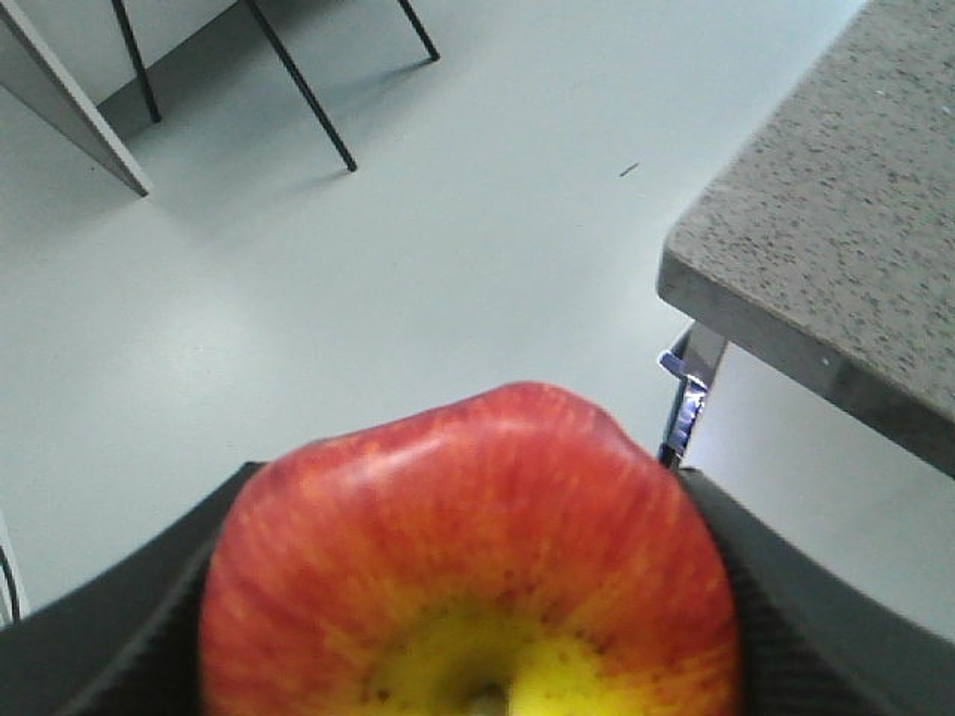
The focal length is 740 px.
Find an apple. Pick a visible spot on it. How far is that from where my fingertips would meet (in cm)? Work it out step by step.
Where the fingertips would meet: at (478, 515), depth ≈ 12.0 cm
Apple: at (469, 575), depth ≈ 8.1 cm
Ahead = object depth − fingertip depth = 8.1 − 12.0 = -3.9 cm
Right of the fingertips ≈ -0.1 cm
Down from the fingertips ≈ -0.3 cm
Distance = √(ahead² + right² + down²) = √((-3.9)² + (-0.1)² + (-0.3)²) = 3.9 cm
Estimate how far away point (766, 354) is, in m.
0.34
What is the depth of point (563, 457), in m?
0.09
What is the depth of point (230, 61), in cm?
167.0
